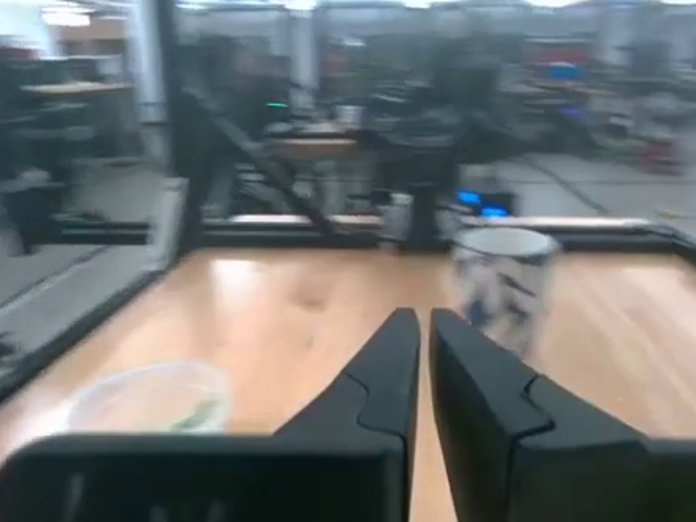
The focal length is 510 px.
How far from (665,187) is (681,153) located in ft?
1.456

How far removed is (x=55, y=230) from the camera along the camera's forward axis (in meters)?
0.839

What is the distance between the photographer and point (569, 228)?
79.9cm

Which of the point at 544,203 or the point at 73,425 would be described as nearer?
the point at 73,425

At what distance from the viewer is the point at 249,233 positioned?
0.805m

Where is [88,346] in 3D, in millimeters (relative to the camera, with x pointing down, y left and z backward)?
(85, 256, -514)

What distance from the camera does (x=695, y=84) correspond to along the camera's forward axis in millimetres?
4405

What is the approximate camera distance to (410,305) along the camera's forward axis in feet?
1.909

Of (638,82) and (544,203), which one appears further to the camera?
(638,82)

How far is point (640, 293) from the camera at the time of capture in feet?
1.941

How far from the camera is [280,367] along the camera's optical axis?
466 millimetres

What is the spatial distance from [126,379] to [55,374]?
15.2 cm

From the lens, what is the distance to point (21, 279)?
3.034 meters

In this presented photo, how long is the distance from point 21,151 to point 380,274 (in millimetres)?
588

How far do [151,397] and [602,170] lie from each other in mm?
5212

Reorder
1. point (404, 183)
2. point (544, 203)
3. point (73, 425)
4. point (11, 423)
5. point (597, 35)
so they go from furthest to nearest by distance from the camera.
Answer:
point (597, 35) > point (544, 203) > point (404, 183) > point (11, 423) > point (73, 425)

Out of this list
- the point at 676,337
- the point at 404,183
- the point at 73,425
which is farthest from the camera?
the point at 404,183

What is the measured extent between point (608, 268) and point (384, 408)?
70.2cm

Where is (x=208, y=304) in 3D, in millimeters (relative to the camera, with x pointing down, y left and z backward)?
(50, 162, -599)

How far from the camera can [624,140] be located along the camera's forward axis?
4693 millimetres

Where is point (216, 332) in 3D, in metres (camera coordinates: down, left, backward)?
(0.074, 0.136, -0.534)

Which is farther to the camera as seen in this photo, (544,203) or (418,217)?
(544,203)

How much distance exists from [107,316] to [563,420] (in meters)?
0.593
